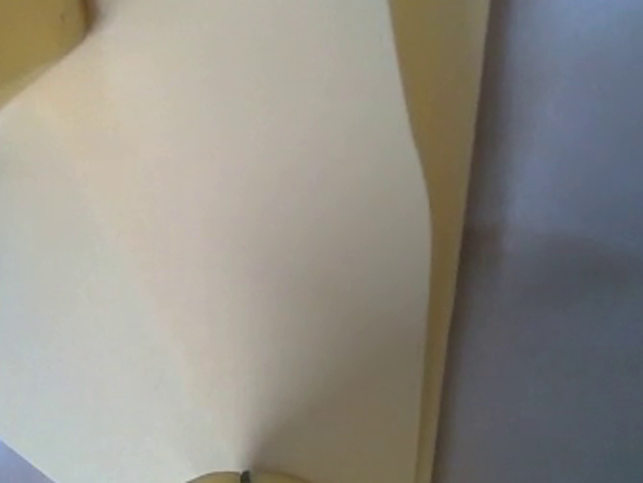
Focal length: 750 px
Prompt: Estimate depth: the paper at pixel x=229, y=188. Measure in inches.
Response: 3.3 inches.

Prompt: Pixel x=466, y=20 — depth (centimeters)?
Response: 6.2 centimeters.

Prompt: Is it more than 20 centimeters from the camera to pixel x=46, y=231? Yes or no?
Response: No.

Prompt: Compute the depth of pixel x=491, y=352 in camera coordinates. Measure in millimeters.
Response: 69 millimeters.

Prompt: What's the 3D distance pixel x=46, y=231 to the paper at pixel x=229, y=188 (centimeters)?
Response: 4.1 centimeters.

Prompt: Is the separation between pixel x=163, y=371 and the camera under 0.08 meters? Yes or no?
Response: No.

